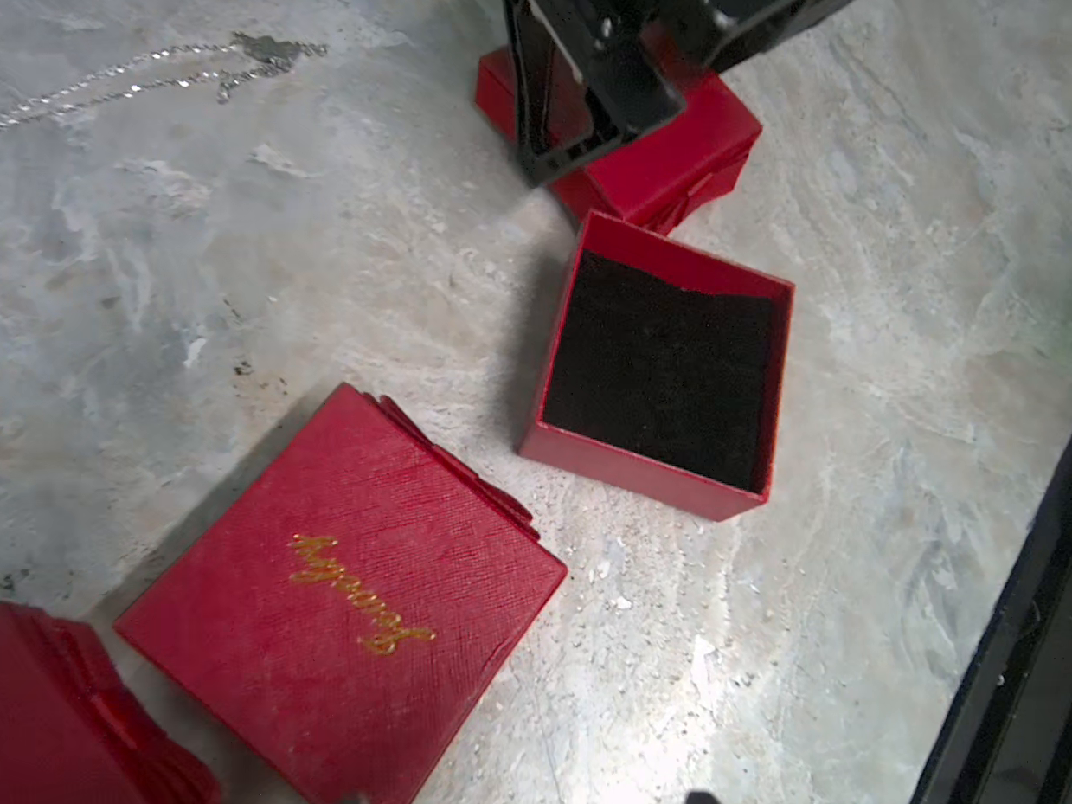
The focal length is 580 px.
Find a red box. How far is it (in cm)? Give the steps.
Position in the image: (347, 607)
Edge pixels: (239, 497), (473, 706)
Span in the image = sqrt((473 - 239)**2 + (706 - 497)**2) = 314 px
Physical span ~ 8.1 cm
Depth = focal length * physical span / span in the image = 580 * 8.1 / 314 = 15.0 cm
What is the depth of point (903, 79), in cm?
30.8
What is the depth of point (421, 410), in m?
0.210
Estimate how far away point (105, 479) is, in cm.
18.5
